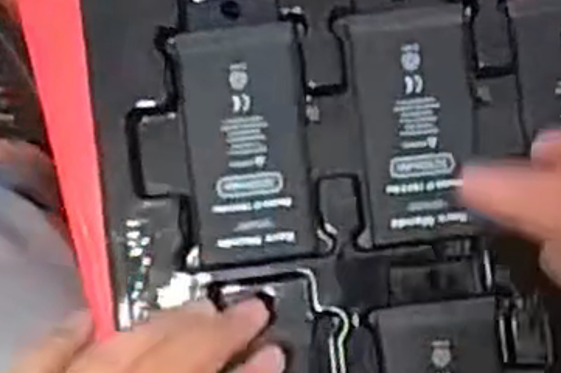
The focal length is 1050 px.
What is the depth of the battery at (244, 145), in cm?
37.6
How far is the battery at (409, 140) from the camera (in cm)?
38.0
